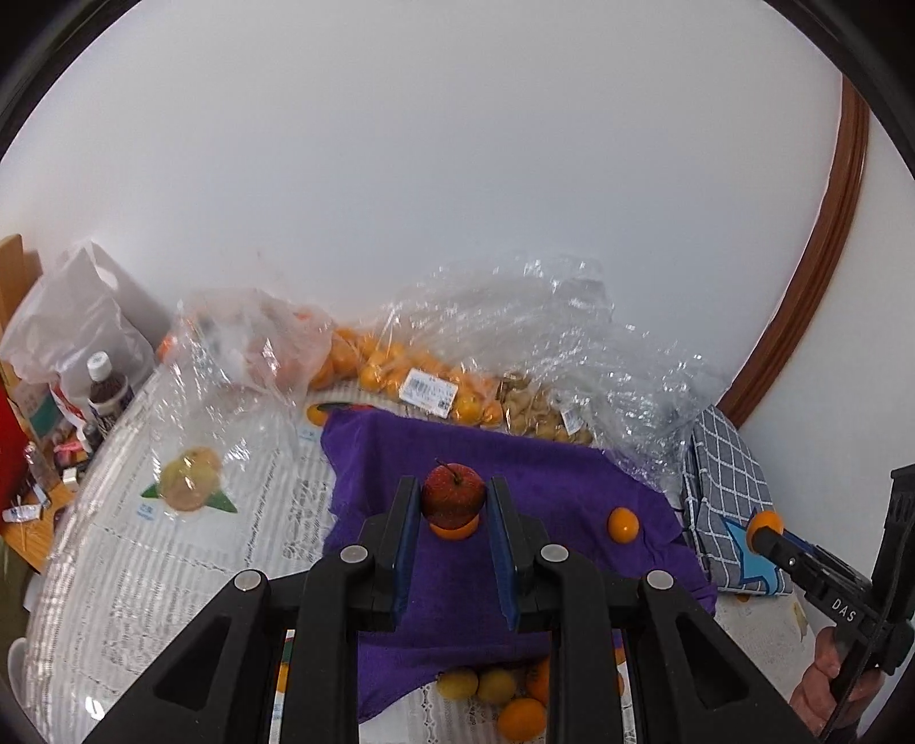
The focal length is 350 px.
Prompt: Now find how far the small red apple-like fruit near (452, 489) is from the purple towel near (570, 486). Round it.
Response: 28 cm.

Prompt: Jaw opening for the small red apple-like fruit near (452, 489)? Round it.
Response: 2 cm.

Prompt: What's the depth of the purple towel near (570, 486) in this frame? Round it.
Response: 35 cm.

